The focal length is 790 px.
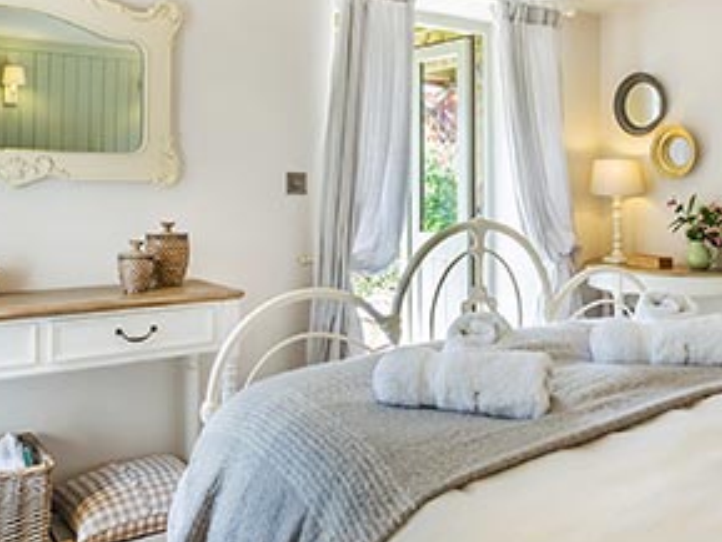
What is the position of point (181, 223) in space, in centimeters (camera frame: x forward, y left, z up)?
(322, 69, 20)

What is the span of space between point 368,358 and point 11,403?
1.55 meters

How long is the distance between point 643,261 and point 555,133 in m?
0.81

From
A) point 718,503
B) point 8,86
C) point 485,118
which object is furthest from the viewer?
point 485,118

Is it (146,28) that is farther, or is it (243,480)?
(146,28)

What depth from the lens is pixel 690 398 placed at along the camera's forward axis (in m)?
1.65

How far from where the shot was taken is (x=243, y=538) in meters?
1.54

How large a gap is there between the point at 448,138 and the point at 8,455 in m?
2.44

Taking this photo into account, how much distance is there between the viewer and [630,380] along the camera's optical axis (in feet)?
5.73

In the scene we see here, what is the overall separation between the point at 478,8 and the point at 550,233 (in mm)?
1232

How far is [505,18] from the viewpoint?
12.6ft

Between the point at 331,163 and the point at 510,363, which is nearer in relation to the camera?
the point at 510,363

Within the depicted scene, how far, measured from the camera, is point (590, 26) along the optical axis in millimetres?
4262

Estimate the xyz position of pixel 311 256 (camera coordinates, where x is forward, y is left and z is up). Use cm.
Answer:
(346, 20, 7)

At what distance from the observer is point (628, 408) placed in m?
1.59

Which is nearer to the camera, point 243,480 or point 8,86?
point 243,480

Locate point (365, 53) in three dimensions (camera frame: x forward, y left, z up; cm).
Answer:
(339, -3, 95)

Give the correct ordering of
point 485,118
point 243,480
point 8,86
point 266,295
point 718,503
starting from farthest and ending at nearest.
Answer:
point 485,118 → point 266,295 → point 8,86 → point 243,480 → point 718,503

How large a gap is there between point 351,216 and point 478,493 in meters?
2.24

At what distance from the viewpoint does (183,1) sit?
315cm

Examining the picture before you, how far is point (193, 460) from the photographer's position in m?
1.84

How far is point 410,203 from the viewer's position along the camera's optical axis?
12.5 ft

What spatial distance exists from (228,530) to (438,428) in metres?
0.44
